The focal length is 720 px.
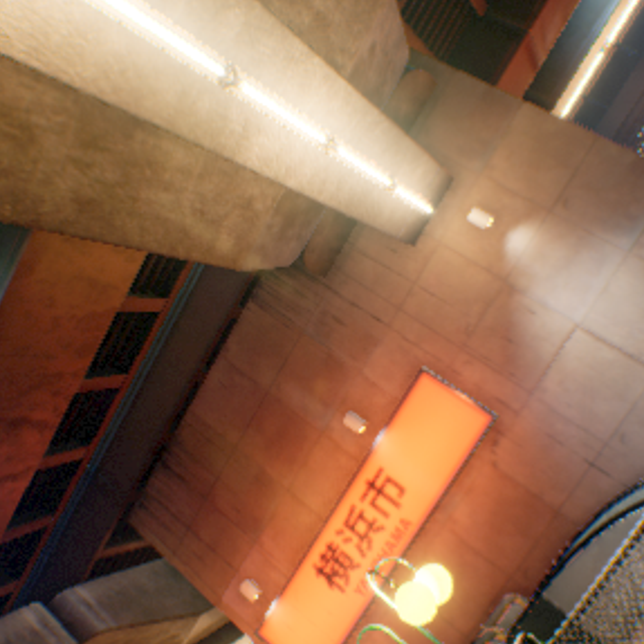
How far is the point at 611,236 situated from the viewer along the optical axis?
506 inches

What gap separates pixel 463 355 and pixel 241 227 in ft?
18.7

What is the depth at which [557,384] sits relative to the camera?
43.0 ft

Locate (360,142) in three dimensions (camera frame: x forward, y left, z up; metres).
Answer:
(10.13, -0.52, 2.50)

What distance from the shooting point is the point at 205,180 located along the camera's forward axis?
8.80 m

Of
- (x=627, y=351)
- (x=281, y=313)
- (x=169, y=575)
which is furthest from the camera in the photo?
(x=169, y=575)

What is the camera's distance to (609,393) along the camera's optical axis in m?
12.8

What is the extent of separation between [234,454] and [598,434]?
7.45m

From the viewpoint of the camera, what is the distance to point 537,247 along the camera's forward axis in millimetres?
13349

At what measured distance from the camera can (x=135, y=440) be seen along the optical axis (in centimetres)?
1693

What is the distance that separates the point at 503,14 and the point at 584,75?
21.4 feet

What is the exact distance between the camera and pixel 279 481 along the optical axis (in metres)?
15.3

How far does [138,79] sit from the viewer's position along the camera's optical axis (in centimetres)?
621

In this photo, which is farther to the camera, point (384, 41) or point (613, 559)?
point (384, 41)

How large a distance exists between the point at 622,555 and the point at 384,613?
34.4 feet

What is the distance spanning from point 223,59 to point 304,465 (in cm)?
987

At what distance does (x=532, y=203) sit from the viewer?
528 inches

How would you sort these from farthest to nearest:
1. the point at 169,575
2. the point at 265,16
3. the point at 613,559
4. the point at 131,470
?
the point at 169,575, the point at 131,470, the point at 265,16, the point at 613,559

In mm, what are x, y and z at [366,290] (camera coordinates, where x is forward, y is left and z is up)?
(14652, -895, 624)

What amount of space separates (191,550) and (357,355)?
19.6 ft

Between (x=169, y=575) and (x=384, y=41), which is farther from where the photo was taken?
(x=169, y=575)

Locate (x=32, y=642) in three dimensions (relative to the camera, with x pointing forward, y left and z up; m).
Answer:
(14.87, 6.15, -6.82)

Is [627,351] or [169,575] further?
[169,575]
